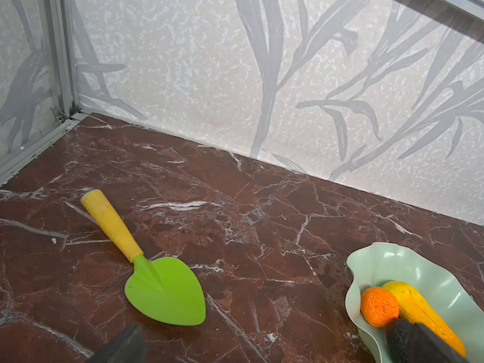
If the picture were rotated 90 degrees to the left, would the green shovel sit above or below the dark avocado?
below

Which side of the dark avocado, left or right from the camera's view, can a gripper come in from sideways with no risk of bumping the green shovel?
right

